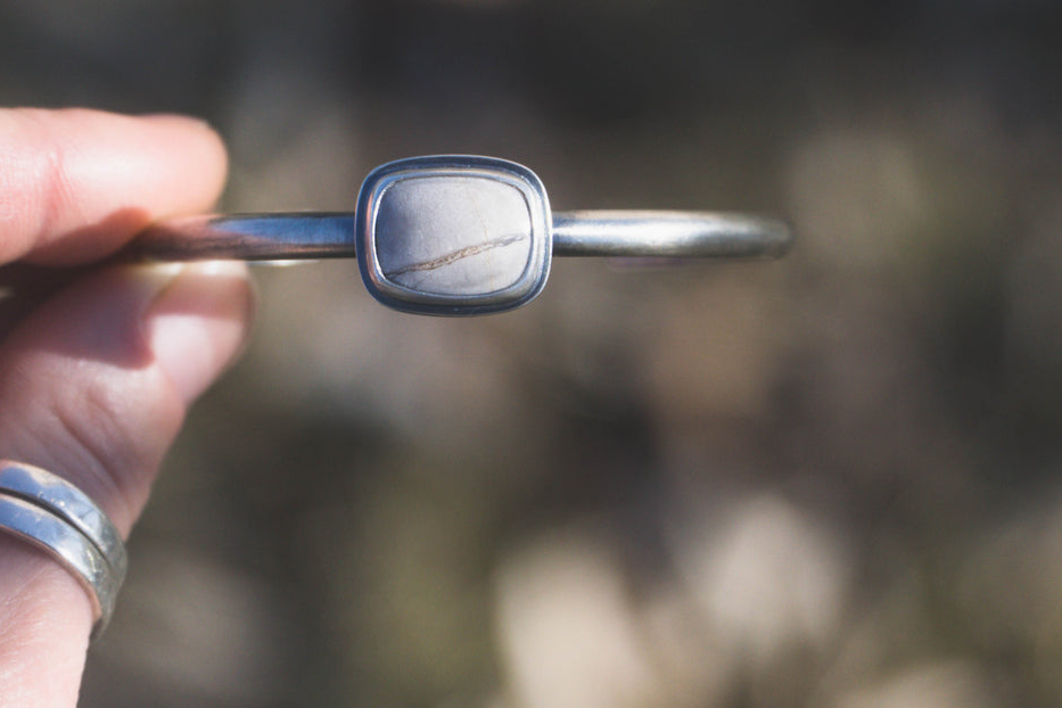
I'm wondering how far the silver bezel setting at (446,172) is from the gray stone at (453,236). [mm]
7 millimetres
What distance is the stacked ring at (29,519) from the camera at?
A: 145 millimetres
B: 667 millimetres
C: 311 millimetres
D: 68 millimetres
A: 145 millimetres
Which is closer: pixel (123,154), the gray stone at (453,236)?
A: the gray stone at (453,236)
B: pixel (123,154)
A: the gray stone at (453,236)
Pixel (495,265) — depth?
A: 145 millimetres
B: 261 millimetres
A: 145 millimetres
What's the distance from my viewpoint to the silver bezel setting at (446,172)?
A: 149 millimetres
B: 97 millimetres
A: 149 millimetres
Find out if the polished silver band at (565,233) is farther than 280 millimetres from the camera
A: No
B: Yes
A: No
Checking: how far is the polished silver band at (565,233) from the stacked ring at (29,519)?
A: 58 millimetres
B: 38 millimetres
A: 58 millimetres
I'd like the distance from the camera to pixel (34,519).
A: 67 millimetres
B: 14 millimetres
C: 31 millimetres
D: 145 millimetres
D: 145 millimetres
